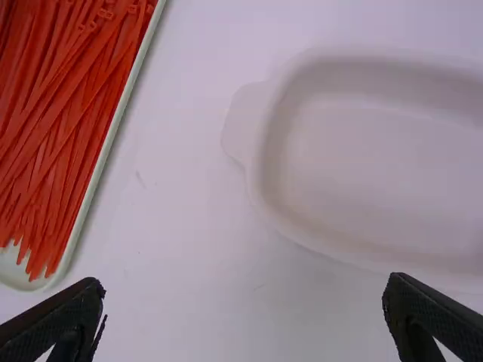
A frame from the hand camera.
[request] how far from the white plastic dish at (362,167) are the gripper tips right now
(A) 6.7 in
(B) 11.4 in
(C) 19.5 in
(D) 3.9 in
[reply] (A) 6.7 in
